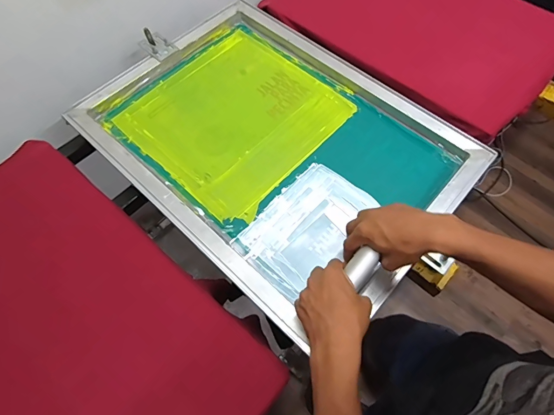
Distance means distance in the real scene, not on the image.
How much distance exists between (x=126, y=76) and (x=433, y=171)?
64.8 centimetres

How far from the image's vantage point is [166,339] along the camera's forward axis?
2.037ft

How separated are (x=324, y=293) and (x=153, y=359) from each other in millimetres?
350

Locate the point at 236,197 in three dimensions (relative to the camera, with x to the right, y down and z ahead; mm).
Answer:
(-68, -18, 633)

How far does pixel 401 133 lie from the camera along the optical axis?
666 millimetres

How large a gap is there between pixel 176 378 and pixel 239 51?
653 millimetres

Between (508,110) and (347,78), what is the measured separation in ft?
1.150

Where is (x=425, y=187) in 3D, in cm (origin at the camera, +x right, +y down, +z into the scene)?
(26.2, -3.5, 60.8)

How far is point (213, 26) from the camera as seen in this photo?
0.807 metres

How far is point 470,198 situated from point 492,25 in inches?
36.01

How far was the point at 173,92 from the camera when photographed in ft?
2.454

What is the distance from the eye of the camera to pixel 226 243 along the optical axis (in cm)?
58.9

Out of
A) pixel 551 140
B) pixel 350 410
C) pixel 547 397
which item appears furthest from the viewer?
pixel 551 140

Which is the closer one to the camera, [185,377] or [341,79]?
[185,377]

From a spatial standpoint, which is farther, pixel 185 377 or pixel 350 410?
pixel 185 377

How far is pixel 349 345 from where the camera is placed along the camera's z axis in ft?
1.135

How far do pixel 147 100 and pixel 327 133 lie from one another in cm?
37.2

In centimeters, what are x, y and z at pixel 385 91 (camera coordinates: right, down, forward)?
(21.6, -23.2, 68.5)

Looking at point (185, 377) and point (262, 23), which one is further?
point (262, 23)

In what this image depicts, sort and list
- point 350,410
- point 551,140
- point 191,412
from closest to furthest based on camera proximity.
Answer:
point 350,410 < point 191,412 < point 551,140

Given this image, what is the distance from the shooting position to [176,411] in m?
0.555

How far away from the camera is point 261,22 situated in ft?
2.639

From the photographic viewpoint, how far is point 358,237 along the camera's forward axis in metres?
0.446
